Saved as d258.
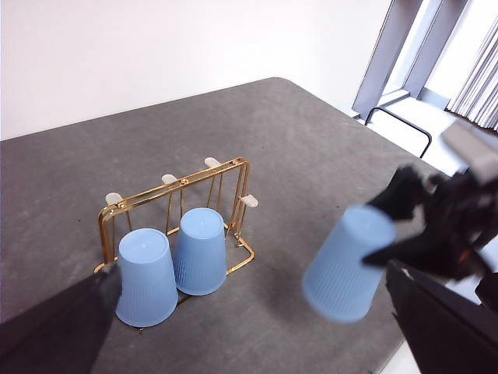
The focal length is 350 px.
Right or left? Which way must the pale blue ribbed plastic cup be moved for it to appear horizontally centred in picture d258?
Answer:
Left.
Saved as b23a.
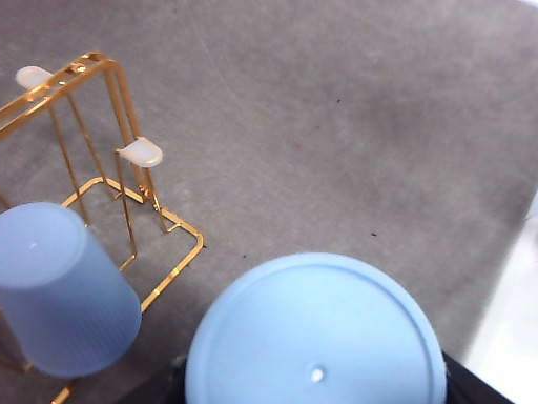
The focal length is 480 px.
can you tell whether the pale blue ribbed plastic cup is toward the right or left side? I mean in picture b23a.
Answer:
Left.
